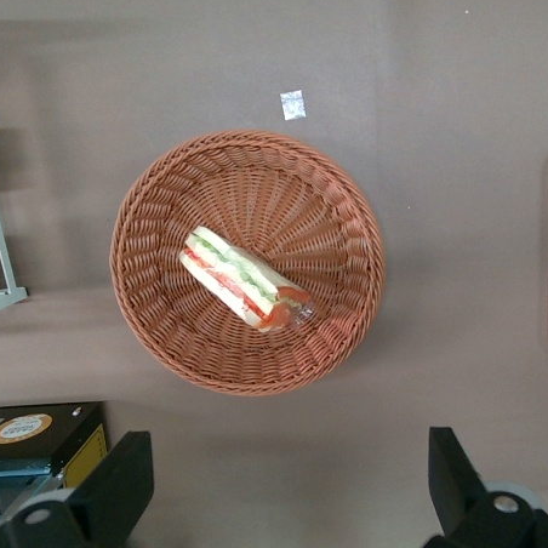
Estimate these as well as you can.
the basket width (real): 29.5 centimeters
range to the basket: 51.9 centimeters
estimated width of the sandwich: 5.4 centimeters
